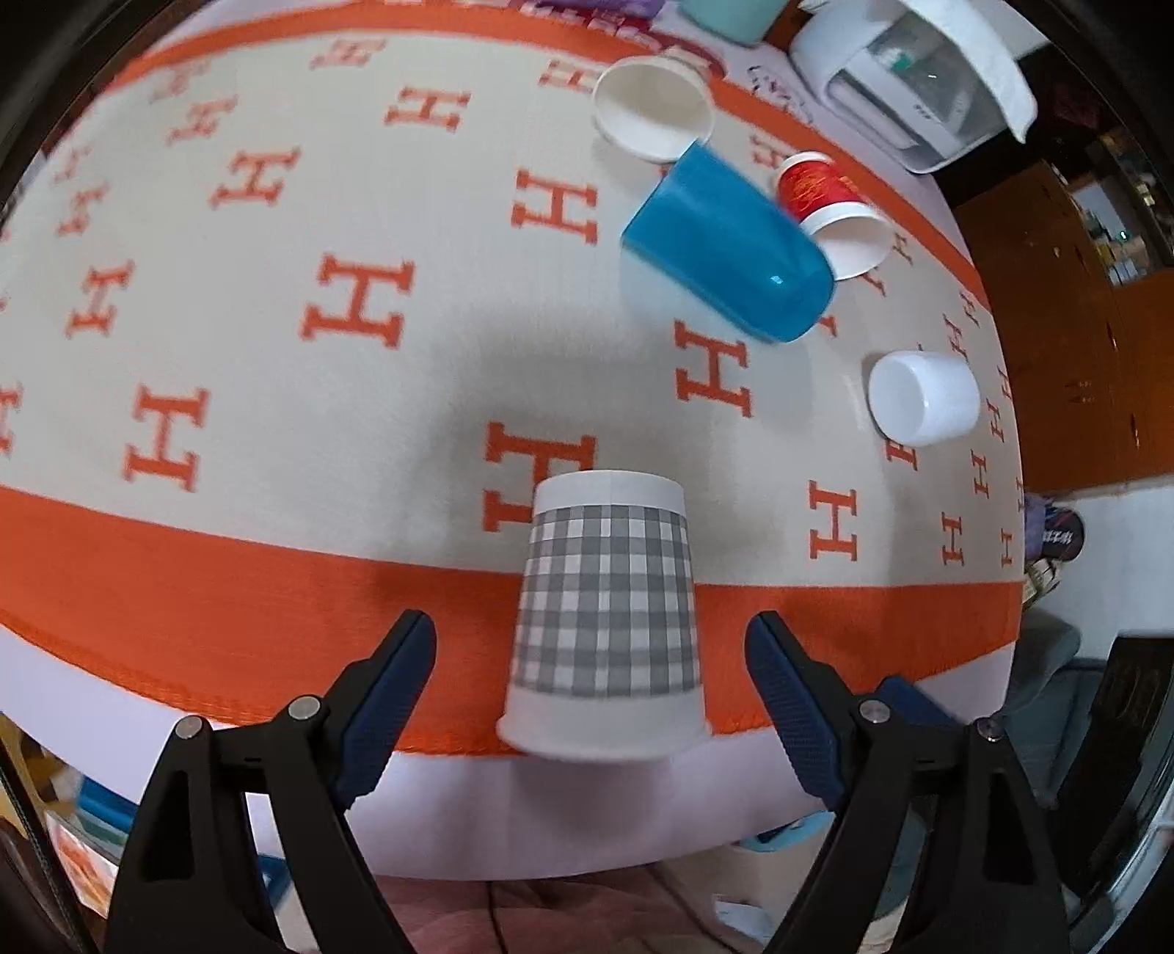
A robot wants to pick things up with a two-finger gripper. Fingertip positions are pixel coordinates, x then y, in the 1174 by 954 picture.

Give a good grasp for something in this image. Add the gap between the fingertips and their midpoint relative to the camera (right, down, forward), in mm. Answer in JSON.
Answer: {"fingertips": [[484, 607], [699, 601]], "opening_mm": 76, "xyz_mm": [5, 36, 146]}

